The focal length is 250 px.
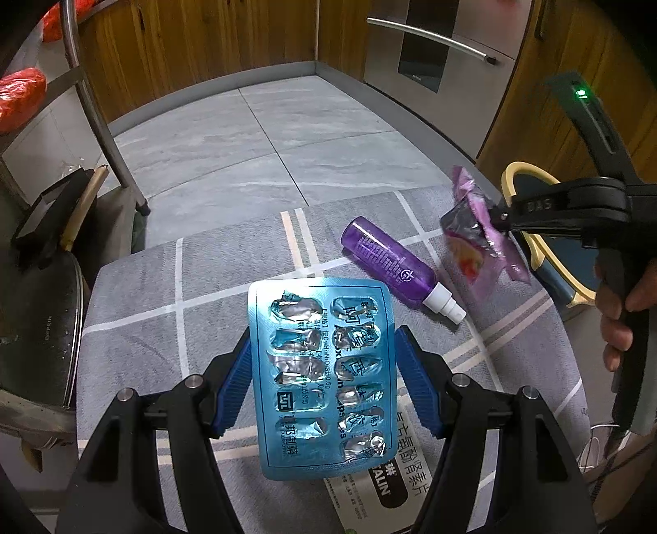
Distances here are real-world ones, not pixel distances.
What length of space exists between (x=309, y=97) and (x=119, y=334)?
1124 millimetres

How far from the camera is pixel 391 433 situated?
9.7 centimetres

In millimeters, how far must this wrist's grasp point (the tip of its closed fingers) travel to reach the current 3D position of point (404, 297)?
108

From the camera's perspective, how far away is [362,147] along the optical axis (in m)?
0.71

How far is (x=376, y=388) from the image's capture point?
104 millimetres

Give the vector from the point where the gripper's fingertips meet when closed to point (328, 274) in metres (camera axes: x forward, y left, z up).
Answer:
(0.091, -0.003, 0.031)

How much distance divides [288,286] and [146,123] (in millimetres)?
1391

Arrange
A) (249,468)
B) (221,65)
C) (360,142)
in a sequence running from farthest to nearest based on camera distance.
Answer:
(221,65) > (360,142) > (249,468)

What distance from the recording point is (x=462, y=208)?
0.554 feet

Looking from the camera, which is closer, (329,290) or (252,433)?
(329,290)

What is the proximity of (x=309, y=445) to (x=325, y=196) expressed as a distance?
0.56 meters

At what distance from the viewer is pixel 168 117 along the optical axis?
2.877 feet

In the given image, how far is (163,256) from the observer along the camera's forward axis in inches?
8.71

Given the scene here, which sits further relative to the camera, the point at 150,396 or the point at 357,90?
the point at 357,90

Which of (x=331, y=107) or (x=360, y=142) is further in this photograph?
(x=331, y=107)

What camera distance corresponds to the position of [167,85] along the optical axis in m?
0.79

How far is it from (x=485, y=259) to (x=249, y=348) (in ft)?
0.55

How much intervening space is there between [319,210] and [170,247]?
16.3 cm

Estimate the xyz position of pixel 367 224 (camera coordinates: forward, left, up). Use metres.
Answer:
(0.215, -0.037, 0.039)

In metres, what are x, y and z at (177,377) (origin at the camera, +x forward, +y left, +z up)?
(0.166, 0.120, -0.088)

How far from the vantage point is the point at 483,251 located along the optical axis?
0.16m

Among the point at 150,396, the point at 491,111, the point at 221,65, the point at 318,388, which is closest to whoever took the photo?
the point at 150,396

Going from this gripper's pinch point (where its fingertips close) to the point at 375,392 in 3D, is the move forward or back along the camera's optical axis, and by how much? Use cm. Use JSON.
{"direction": "back", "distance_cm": 2.7}

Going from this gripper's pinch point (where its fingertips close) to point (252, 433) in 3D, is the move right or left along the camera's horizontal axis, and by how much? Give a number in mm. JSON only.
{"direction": "left", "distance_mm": 53}

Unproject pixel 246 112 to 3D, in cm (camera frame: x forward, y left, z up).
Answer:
(84.6, 31.7, 63.5)

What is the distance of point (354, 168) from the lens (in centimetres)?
65.5
